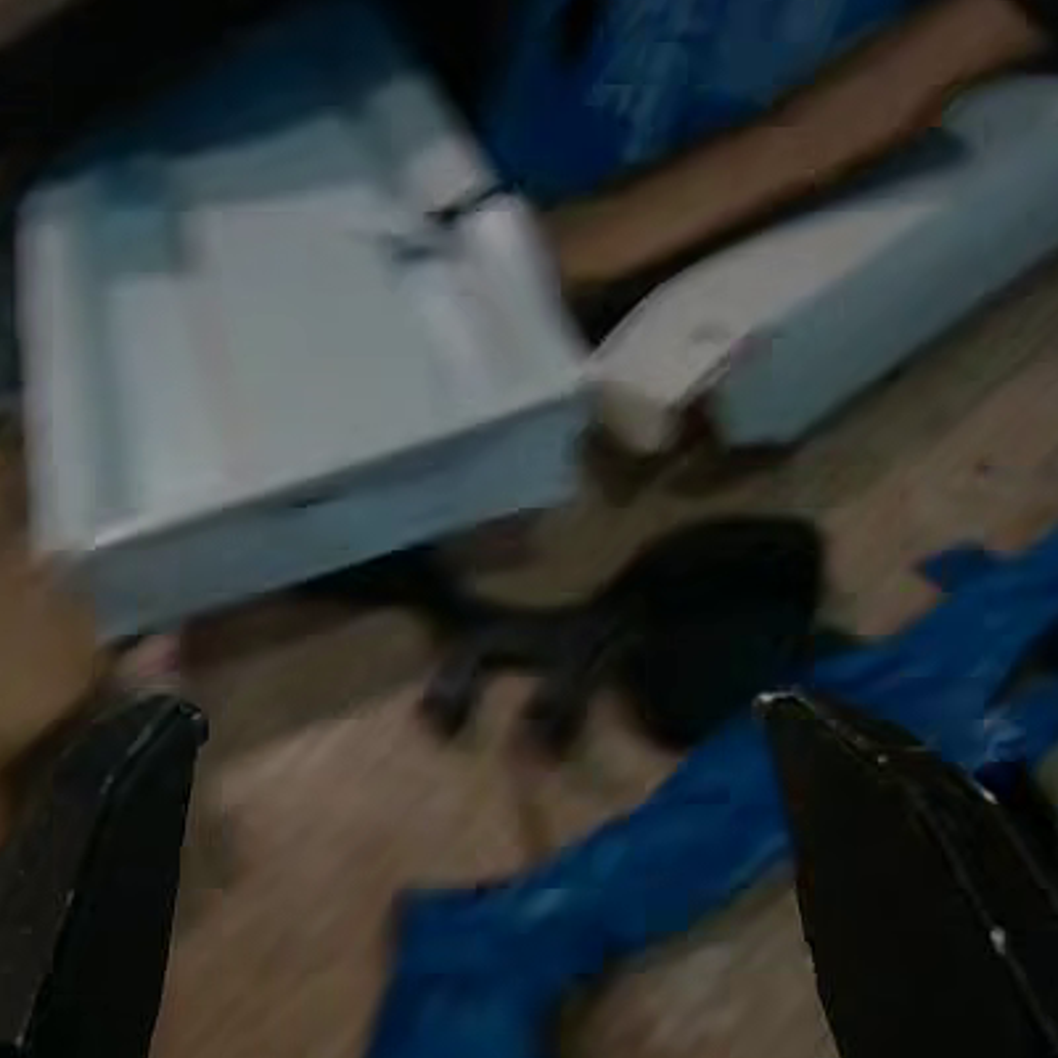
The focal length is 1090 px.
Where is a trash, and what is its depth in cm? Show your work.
Position in the image: (800, 316)
Edges: (834, 201), (925, 344)
Span in the image = sqrt((925 - 834)**2 + (344 - 201)**2) = 169 px
Physical span ~ 3.5 cm
Distance from the camera = focal length * physical span / span in the image = 1090 * 3.5 / 169 = 22.6 cm
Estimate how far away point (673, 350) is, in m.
0.212
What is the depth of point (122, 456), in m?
0.217
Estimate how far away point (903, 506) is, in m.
0.210
